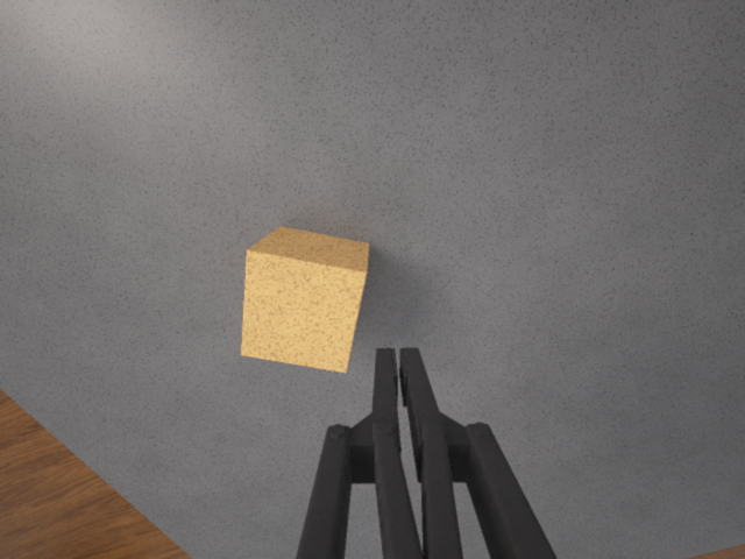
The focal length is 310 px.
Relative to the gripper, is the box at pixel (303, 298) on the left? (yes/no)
yes
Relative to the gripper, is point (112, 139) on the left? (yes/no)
yes
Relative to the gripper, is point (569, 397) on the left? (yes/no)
no
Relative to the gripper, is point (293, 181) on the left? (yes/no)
yes
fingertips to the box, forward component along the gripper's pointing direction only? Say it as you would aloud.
three inches
